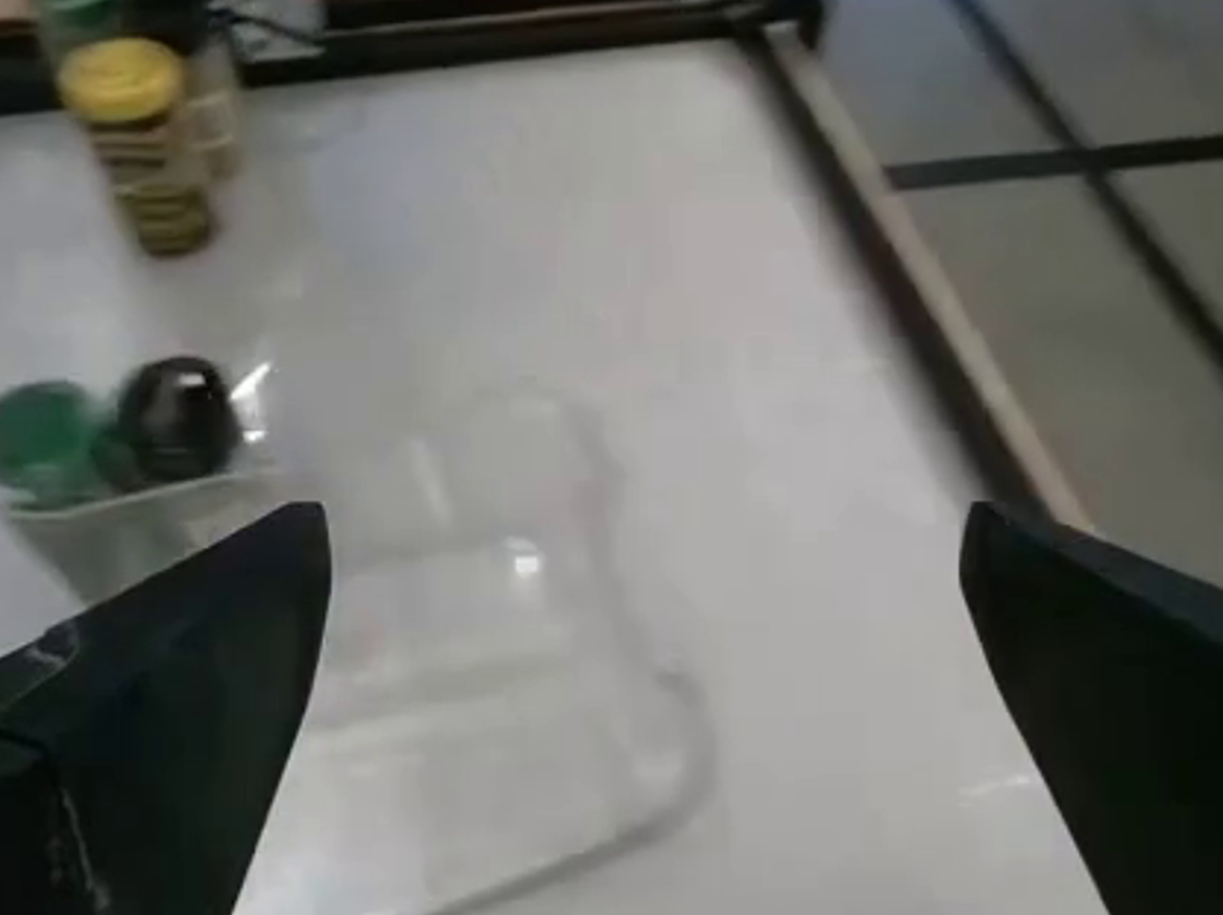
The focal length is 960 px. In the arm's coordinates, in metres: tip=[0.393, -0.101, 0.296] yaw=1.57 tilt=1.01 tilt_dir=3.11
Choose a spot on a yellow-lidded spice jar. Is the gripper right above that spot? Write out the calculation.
Yellow-lidded spice jar: at (118, 74)
Spot straight below the gripper: below the image
Error right in the image ≈ -0.217 m
Error up in the image ≈ 0.336 m
Image right, in the arm's axes = (cos(yaw), sin(yaw)) = (cos(1.57), sin(1.57)) = (0.001, 1.000)
Image up, in the arm's axes = (-sin(yaw), cos(yaw)) = (-1.000, 0.001)
Move = error right × image right + error up × image up = -0.217 × (0.001, 1.000) + 0.336 × (-1.000, 0.001) = (-0.336, -0.217) m
Goal = tip + move = (0.393, -0.101) + (-0.336, -0.217) = (0.057, -0.318) m
Length of the move = √((-0.336)² + (-0.217)²) = 0.400 m
Lined up (within 0.02 m)? 0.400 ≥ 0.02, so no
